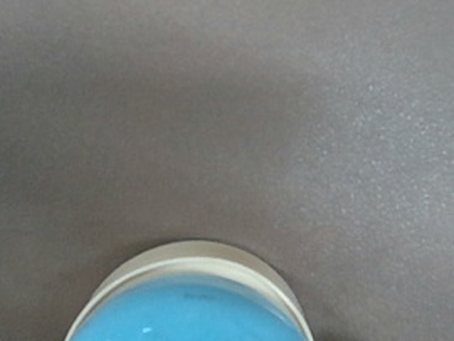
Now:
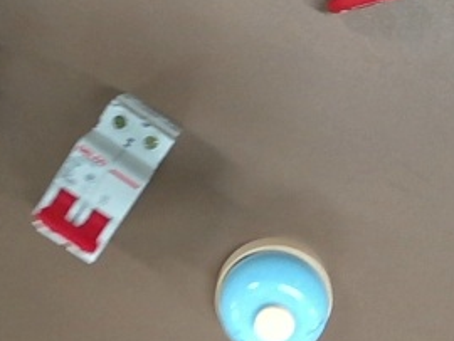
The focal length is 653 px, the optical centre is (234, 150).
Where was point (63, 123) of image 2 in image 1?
out of view
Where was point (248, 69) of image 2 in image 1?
out of view
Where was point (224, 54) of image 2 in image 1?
out of view
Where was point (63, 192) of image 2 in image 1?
out of view
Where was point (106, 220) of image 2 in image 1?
out of view
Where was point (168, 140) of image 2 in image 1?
out of view
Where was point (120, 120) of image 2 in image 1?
out of view
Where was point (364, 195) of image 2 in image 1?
out of view
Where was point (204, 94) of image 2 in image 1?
out of view
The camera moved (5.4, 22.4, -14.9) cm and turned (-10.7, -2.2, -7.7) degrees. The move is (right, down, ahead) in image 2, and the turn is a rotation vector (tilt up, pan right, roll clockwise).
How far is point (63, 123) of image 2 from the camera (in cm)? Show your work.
Match in image 1: out of view, so can't triangulate
Depth by eye ≈ 35.3 cm
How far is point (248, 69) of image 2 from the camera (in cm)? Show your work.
Match in image 1: out of view, so can't triangulate
Depth by eye ≈ 34.2 cm
